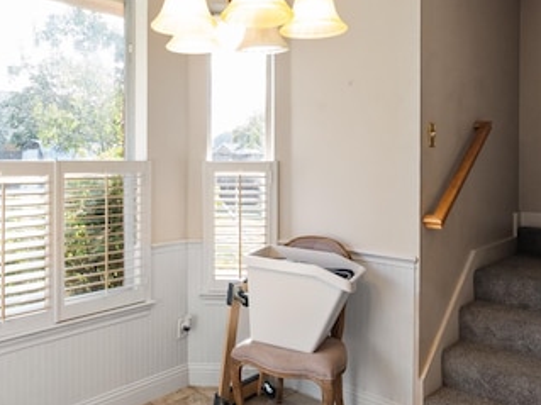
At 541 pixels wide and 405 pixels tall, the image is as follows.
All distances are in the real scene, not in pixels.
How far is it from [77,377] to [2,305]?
0.61 m

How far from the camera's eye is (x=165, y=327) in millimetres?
2951

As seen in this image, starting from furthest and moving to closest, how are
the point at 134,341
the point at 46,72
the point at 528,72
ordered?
the point at 528,72 → the point at 134,341 → the point at 46,72

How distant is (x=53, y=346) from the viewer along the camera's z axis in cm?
236

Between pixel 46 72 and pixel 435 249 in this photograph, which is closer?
pixel 46 72

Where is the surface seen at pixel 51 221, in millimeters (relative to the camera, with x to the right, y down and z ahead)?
(-1045, 92, 2274)

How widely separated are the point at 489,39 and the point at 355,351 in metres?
2.16

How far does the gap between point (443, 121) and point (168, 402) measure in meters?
2.18

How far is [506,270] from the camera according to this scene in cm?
338

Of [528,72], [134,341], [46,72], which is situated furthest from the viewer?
[528,72]

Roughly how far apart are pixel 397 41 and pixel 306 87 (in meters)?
0.57

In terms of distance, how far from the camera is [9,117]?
2.20 m

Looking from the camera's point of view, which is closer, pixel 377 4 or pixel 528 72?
pixel 377 4

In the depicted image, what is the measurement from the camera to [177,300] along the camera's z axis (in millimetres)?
3008

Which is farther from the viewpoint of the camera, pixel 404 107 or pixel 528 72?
pixel 528 72

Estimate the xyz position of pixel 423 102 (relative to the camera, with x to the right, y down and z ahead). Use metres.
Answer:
(0.74, -0.51, 2.70)

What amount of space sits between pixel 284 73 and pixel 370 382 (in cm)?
180

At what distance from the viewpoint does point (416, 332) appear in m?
2.78

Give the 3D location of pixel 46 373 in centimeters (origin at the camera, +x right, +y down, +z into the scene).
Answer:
(-108, 83, 234)

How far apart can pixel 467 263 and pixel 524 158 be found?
1.30 metres

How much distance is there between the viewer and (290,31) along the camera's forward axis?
1.59 metres

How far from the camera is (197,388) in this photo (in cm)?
309

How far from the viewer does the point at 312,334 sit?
7.91 feet
